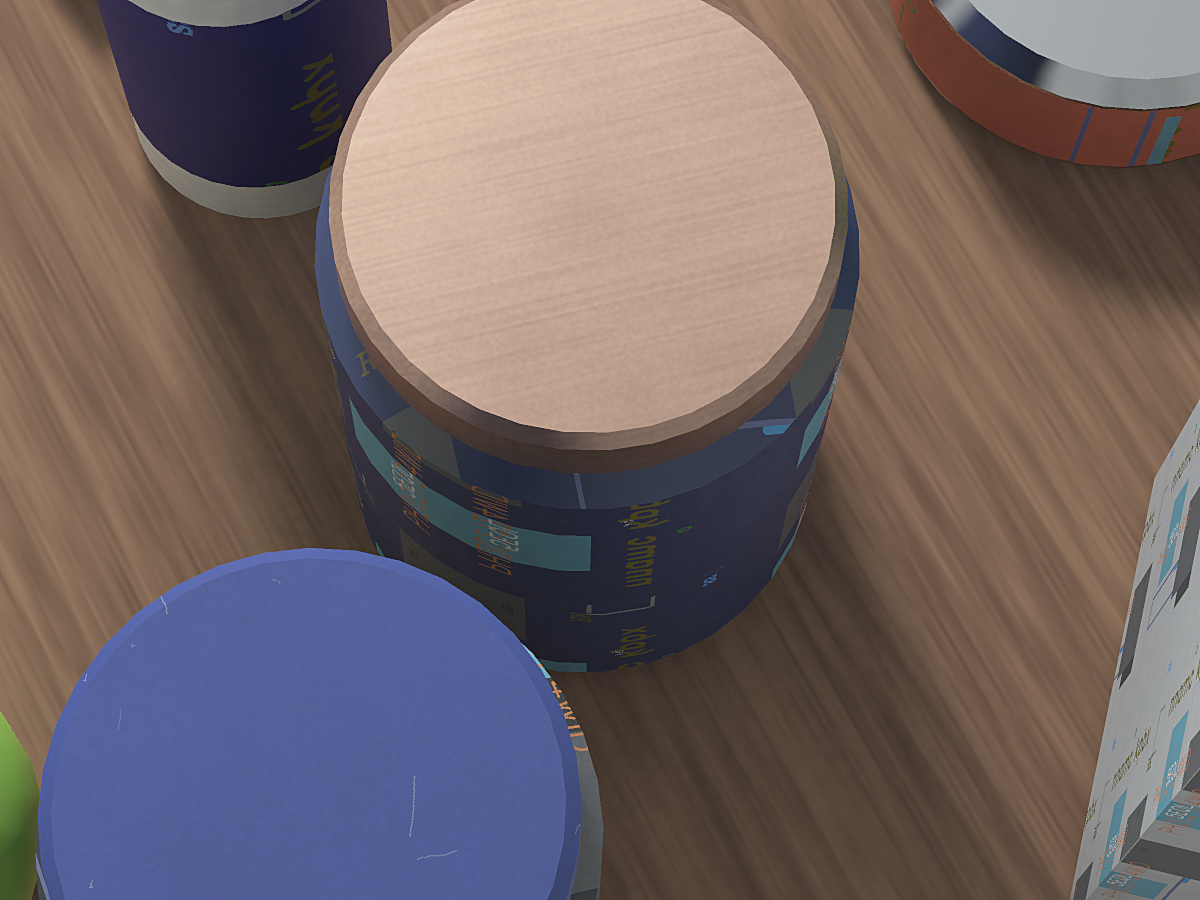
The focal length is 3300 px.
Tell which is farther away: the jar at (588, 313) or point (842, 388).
point (842, 388)
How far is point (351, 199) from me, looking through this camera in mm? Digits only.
479
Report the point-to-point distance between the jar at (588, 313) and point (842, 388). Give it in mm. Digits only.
137
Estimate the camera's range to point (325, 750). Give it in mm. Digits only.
426
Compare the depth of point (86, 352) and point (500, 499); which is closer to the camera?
point (500, 499)
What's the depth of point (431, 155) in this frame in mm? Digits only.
481
